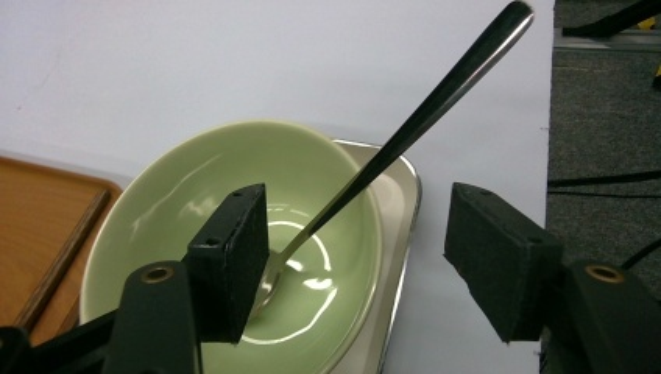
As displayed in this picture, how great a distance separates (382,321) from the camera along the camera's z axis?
0.164 m

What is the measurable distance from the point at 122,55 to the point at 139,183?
23.8 cm

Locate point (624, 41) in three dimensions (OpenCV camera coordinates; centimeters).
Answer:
(80.9, -40.0, 92.5)

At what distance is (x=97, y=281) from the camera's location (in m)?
0.137

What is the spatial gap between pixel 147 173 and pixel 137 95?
173 millimetres

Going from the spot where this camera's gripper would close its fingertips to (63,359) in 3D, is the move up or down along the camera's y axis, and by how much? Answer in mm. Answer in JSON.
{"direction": "down", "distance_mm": 25}

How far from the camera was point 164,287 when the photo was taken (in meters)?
0.062

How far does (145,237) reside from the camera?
158 millimetres

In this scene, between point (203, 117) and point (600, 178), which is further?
point (600, 178)

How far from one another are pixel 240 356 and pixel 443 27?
0.840 ft

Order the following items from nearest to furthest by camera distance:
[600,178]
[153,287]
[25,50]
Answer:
[153,287]
[25,50]
[600,178]

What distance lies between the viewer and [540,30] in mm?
234

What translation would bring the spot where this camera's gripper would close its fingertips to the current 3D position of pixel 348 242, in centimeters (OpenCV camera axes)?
(0.0, 2.0, 5.1)

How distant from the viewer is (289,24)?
293mm

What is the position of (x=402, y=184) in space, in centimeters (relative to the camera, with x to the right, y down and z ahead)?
(4.2, -0.1, 19.3)

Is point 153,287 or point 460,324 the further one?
point 460,324

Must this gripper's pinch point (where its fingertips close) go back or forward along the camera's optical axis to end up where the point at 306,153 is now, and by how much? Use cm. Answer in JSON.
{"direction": "forward", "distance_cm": 4.3}

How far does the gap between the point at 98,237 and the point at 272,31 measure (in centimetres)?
22.2

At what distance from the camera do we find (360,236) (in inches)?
5.74

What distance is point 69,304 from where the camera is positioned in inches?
8.02

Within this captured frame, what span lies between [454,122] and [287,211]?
0.389ft

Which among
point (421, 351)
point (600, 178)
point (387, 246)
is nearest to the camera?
point (421, 351)

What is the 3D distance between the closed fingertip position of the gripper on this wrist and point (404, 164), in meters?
0.083

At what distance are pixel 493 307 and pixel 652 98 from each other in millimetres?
1120

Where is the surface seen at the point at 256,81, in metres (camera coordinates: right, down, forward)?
(-0.058, -0.083, 0.267)

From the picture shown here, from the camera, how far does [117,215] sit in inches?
5.85

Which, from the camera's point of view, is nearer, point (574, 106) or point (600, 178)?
point (600, 178)
